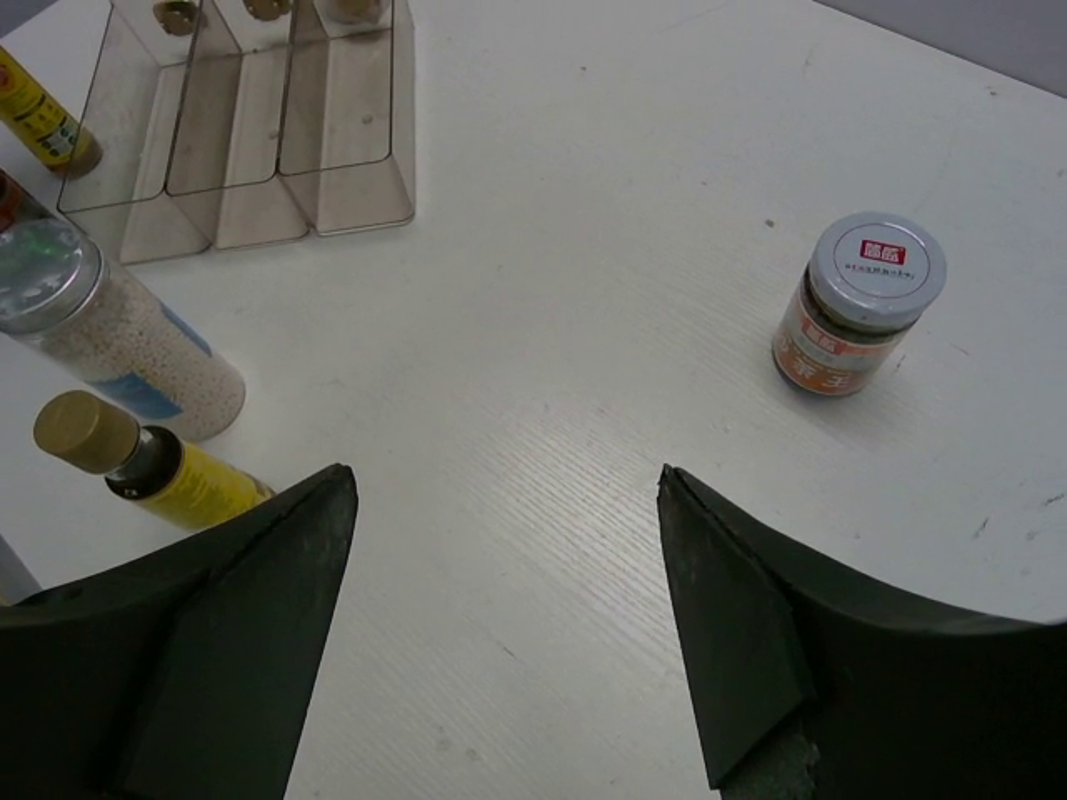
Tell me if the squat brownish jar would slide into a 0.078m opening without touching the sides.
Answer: yes
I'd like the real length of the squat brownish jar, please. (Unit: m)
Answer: 0.105m.
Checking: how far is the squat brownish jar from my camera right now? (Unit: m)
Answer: That's 0.309m.
